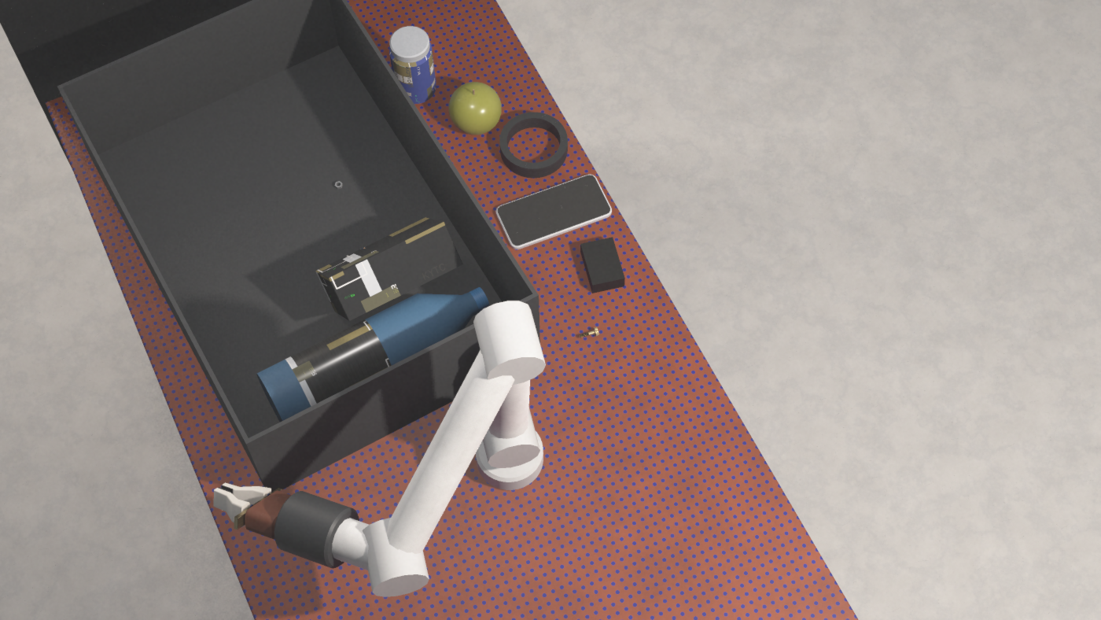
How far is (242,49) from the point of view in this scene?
2.297m

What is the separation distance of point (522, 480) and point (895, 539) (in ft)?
3.044

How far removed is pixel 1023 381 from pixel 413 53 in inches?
50.55

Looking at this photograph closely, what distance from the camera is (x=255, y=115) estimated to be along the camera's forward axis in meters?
2.346

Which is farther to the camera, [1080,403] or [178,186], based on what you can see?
[1080,403]

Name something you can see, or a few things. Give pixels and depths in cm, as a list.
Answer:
- jar (413, 62): 226.9 cm

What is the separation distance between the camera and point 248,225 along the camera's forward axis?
2259mm

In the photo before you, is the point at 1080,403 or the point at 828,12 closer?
the point at 1080,403

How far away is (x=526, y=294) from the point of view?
2.048m

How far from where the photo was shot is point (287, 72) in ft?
7.812

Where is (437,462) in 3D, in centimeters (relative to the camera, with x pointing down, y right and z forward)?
(17.1, -12.7, 181.7)

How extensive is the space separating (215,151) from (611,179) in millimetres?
953

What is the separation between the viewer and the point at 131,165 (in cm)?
230.7

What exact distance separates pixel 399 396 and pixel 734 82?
137.3cm

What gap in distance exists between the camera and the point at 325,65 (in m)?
2.387

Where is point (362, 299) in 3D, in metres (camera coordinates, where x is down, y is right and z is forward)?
(-0.014, -0.243, 2.101)

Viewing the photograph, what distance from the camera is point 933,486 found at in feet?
9.081
